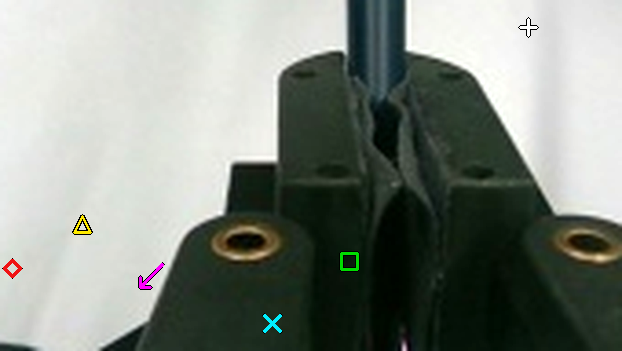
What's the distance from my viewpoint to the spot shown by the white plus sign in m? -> 0.261 m.
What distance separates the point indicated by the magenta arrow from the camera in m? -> 0.196 m.
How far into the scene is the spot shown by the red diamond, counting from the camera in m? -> 0.195 m.
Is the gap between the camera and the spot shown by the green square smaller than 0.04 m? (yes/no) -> No.
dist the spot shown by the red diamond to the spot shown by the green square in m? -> 0.137 m.
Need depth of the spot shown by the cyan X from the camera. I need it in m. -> 0.065 m.
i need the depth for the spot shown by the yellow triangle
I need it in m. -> 0.204 m.
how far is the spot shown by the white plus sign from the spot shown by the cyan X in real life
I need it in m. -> 0.219 m.
